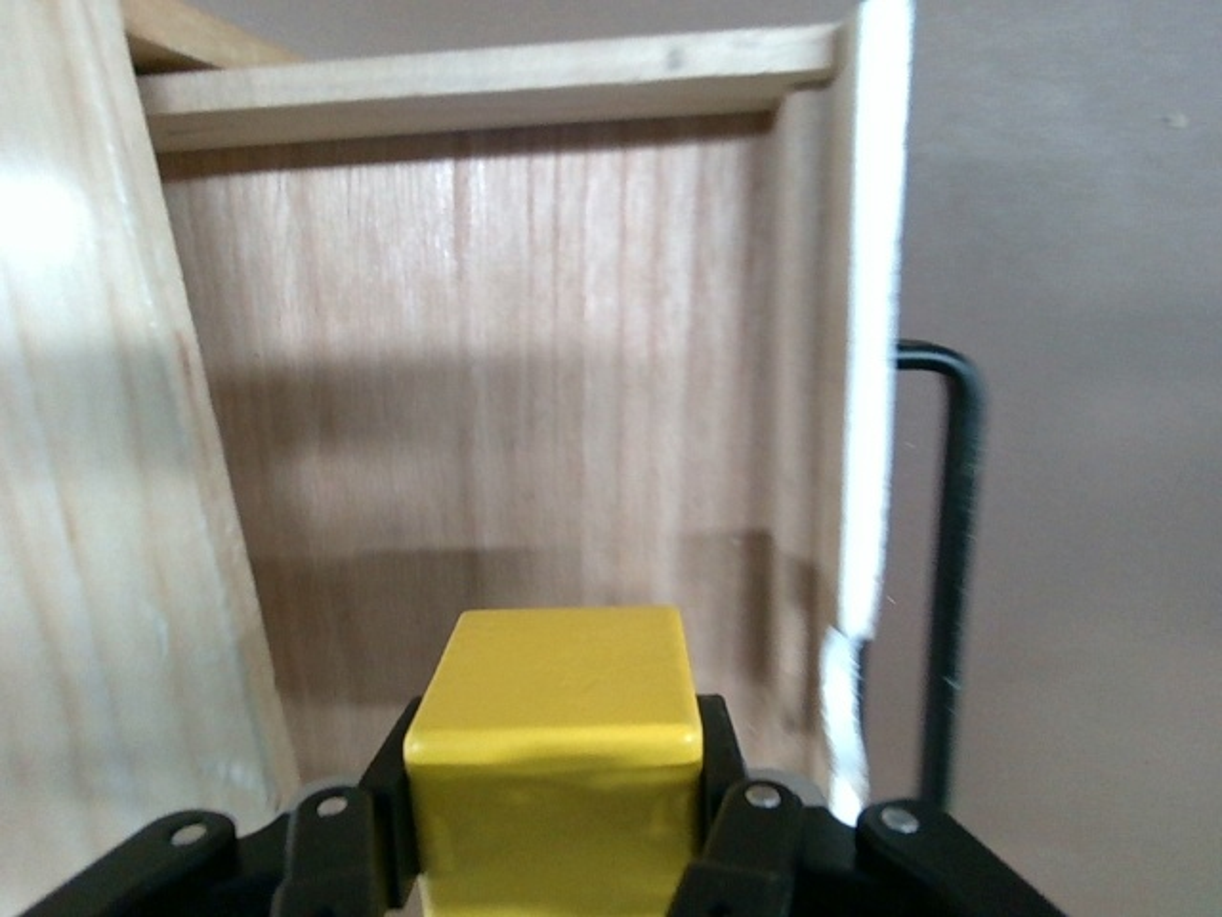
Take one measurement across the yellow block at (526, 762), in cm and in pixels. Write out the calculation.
Actual span ≈ 4.7 cm
Opposite edges: (405, 762), (699, 762)
Span in pixels = 699 - 405 = 294 px
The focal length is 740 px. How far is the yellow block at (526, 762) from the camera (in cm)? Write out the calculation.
Distance from the camera = focal length × actual span / span in pixels = 740 × 4.7 / 294 = 11.8 cm
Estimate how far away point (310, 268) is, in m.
0.209
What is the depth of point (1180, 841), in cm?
38.3
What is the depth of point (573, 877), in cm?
12.3
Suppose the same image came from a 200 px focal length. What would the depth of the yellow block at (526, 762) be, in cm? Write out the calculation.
Distance from the camera = focal length × actual span / span in pixels = 200 × 4.7 / 294 = 3.2 cm
